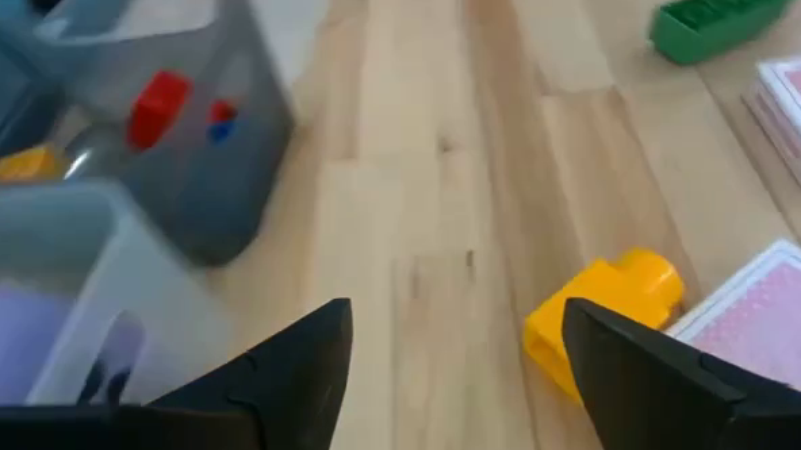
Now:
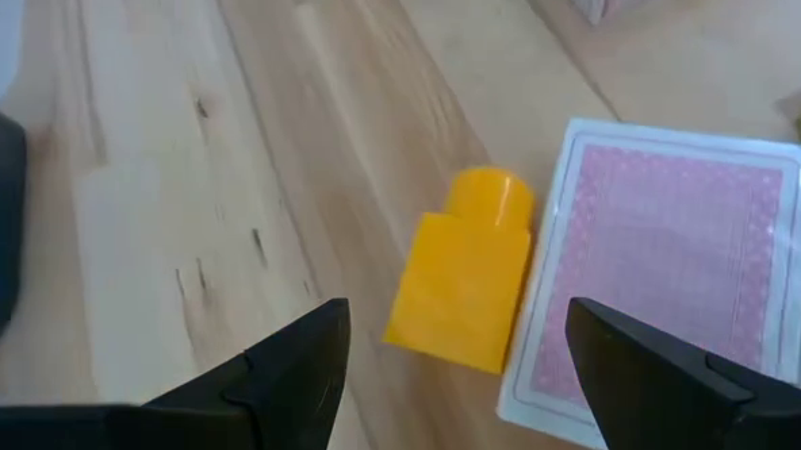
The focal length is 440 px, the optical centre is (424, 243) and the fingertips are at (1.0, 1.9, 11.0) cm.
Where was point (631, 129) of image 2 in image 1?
out of view
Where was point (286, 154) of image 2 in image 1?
[508, 202]
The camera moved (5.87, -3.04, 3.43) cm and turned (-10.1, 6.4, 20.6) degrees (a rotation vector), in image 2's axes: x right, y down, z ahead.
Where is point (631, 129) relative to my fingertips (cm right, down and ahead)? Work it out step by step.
In image 1: out of view, so can't triangulate
Depth ≈ 12.8 cm
Right of the camera = (x − centre x) × depth / focal length = (631 − 424) × 12.8 / 440 = 6.0 cm
Down from the camera = (y − centre y) × depth / focal length = (129 − 243) × 12.8 / 440 = -3.3 cm
Offset = (right, down, depth) − fingertips = (6.0, -3.3, 12.8) − (1.0, 1.9, 11.0) = (5.0, -5.2, 1.8) cm
Would the fingertips close on that exact spot? no
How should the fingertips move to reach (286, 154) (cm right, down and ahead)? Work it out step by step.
In image 1: (508, 202)
Lens distortion: small
Without the rotation = (508, 202) rotated by (10.1, -6.4, -20.6) degrees = (427, 105)
Disparity in x = 427 − 286 = 141 px
Pixels from centre = 427 − 424 = 3 px
Depth = (focal length × move right − pixels from centre × move ahead) / disparity = (440 × 5.87 − 3 × 3.43) / 141 = (2582.8 − 10.29) / 141 = 2572.51 / 141 = 18.2 cm
Right of the camera = (x − centre x) × depth / focal length = (286 − 424) × 18.2 / 440 = -5.7 cm
Down from the camera = (y − centre y) × depth / focal length = (154 − 243) × 18.2 / 440 = -3.7 cm
Offset = (right, down, depth) − fingertips = (-5.7, -3.7, 18.2) − (1.0, 1.9, 11.0) = (-6.7, -5.6, 7.2) cm
Would the fingertips close on that exact spot? no
